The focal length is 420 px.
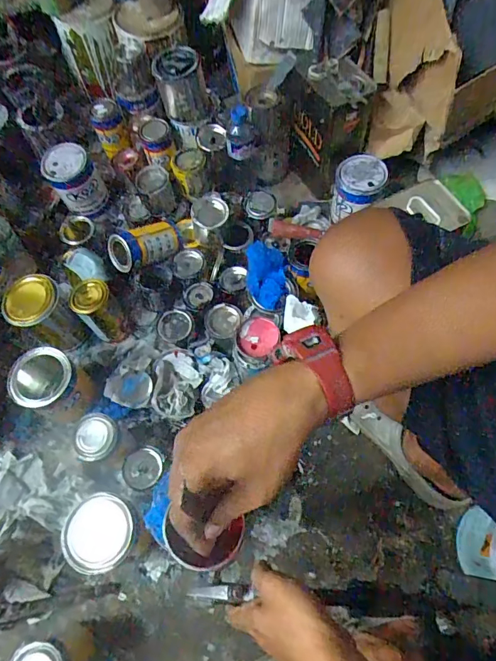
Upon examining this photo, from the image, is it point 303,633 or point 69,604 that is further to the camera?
point 69,604

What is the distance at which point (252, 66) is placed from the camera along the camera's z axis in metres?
0.892

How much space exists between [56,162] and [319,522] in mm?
882

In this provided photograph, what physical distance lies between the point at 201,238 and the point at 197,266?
6.0cm

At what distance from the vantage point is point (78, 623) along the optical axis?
664mm

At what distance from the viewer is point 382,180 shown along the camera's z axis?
820 millimetres

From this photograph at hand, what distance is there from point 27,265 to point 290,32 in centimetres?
69.3

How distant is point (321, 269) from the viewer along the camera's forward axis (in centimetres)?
43.0

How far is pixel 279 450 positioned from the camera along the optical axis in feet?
0.974

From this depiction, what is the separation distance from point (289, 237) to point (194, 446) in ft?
2.045

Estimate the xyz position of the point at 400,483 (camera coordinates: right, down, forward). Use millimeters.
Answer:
(264, 265, 727)

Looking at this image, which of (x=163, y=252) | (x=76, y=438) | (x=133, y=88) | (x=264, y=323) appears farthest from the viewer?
(x=133, y=88)

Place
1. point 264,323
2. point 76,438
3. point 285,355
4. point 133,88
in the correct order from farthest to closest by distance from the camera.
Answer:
point 133,88, point 264,323, point 76,438, point 285,355

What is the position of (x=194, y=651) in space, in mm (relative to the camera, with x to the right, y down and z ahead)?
(-83, 497, 648)

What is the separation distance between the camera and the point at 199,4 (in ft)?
3.007

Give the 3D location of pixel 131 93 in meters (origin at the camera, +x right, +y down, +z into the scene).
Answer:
(-0.266, -0.542, 0.959)

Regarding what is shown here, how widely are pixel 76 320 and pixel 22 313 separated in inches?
3.64

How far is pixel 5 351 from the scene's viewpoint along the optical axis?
833 millimetres

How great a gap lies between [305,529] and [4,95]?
1.157 meters

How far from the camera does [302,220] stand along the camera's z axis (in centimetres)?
89.5

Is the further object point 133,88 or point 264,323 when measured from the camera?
point 133,88

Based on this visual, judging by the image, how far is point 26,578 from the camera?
68.4 cm

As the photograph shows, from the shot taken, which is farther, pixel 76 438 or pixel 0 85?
pixel 0 85
